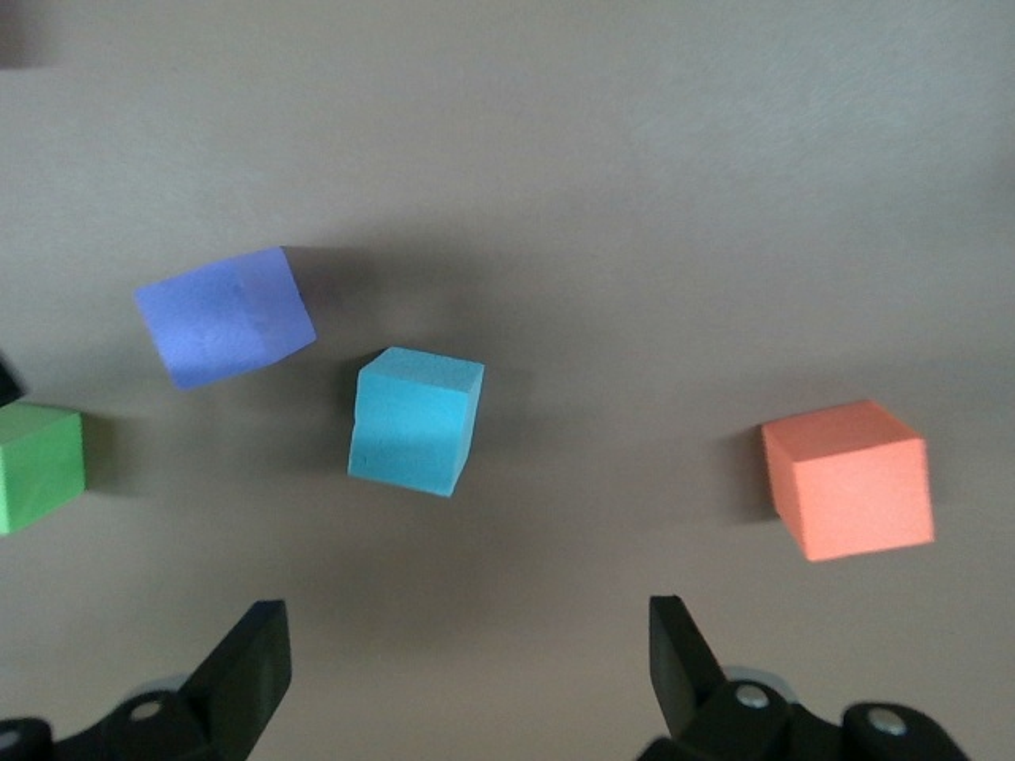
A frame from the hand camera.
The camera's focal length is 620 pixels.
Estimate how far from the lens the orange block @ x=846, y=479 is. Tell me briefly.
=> The orange block @ x=846, y=479 has a depth from the camera of 30.9 cm.
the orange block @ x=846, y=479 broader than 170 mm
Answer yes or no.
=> no
